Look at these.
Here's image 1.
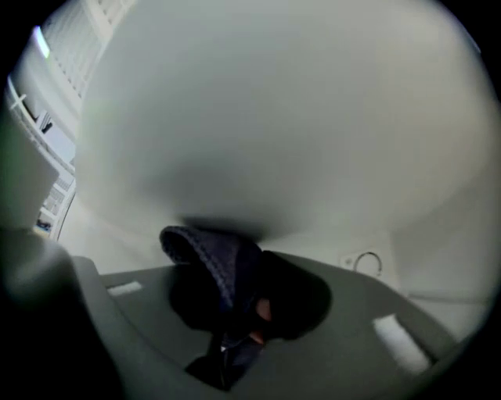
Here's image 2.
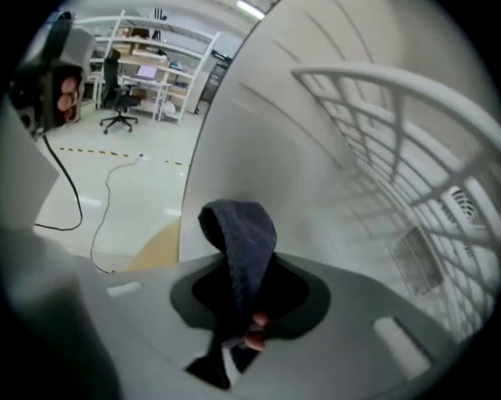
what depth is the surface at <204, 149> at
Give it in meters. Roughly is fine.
0.09 m
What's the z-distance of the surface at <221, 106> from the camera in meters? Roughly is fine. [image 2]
0.07 m
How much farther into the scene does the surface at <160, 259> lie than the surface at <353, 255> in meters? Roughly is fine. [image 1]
0.02 m
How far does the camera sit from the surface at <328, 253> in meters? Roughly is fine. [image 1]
0.13 m
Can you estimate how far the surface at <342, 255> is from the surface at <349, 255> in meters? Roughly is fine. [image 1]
0.01 m
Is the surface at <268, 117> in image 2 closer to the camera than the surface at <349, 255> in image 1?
yes
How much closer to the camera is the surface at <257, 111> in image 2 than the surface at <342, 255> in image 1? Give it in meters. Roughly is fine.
0.05 m
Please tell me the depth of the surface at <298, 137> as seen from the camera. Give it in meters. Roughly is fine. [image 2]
0.10 m
